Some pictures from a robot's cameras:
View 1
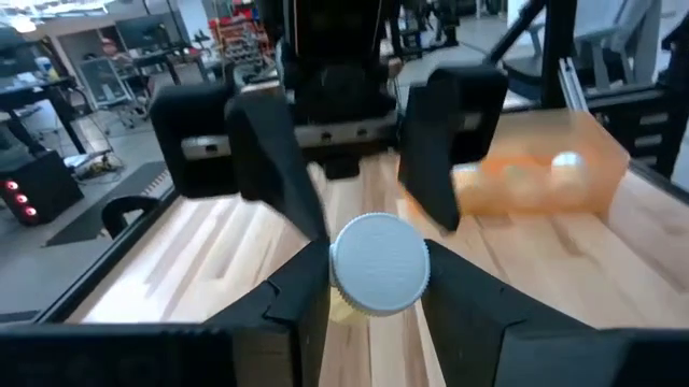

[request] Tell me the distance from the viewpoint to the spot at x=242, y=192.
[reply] about 0.19 m
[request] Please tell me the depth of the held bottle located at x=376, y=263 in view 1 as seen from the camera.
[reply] about 0.09 m
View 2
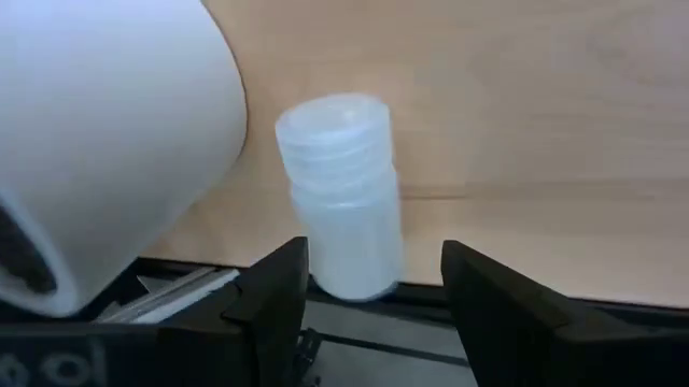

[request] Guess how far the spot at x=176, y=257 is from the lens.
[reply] about 0.22 m
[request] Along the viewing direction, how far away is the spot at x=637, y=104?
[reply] about 0.09 m
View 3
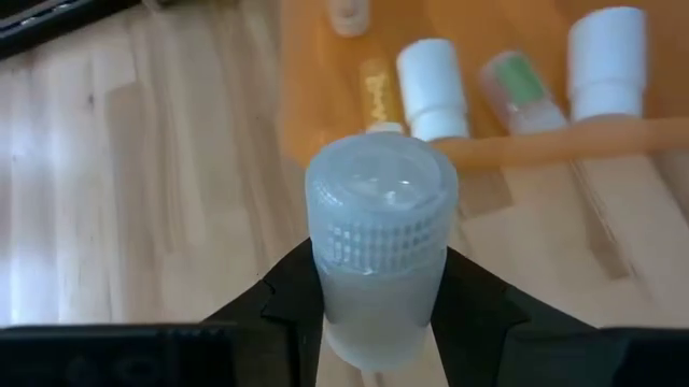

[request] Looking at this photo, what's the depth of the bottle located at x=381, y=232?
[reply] about 0.07 m
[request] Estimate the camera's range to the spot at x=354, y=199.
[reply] about 0.07 m
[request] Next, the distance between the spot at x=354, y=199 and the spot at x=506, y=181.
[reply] about 0.20 m
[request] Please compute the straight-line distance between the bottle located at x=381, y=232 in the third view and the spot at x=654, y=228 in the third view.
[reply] about 0.23 m
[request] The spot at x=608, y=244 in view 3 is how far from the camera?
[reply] about 0.21 m
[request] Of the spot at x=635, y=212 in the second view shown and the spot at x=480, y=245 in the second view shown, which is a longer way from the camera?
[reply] the spot at x=480, y=245 in the second view shown
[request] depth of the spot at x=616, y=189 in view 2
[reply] about 0.11 m
